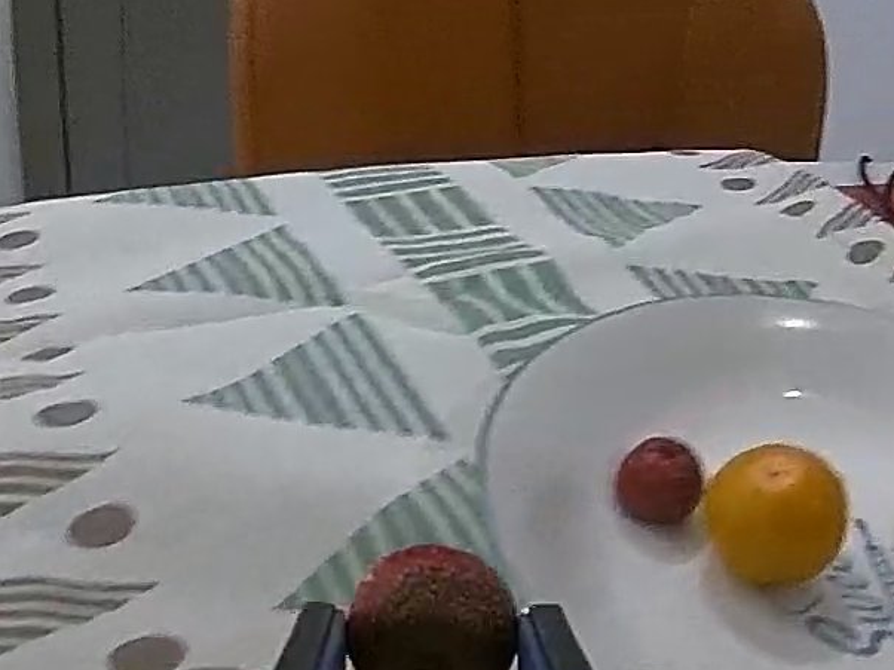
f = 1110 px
1. If the image were mistakenly rotated 180 degrees, which side of centre would the small yellow fruit located at (775, 507) land on, right or left? Answer in JSON.
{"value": "left"}
2. Between saying the small yellow fruit located at (775, 507) is on the photo's right and saying it is on the photo's left, which is accurate, the second or the first? Answer in JSON.
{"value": "the first"}
